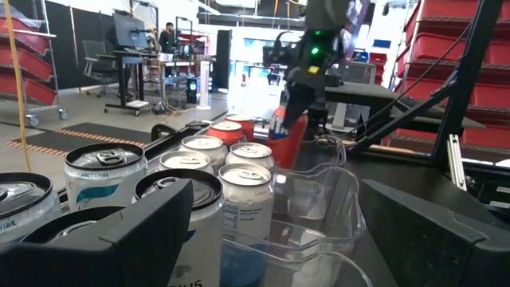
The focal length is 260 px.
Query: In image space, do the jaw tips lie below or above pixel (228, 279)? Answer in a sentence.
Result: The jaw tips appear above pixel (228, 279) in the photo.
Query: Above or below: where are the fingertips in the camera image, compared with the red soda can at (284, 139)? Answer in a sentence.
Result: The fingertips appear below the red soda can at (284, 139) in the camera image.
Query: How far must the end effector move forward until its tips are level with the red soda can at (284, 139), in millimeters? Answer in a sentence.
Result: Ignoring sideways offset, the red soda can at (284, 139) is ahead of the fingertips along the approach axis by 343 millimeters.
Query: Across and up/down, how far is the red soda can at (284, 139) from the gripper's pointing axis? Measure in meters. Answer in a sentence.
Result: In the gripper's frame, pointing the fingers straight at the red soda can at (284, 139) calls for a shift of 0.037 meters to the right and 0.091 meters down.
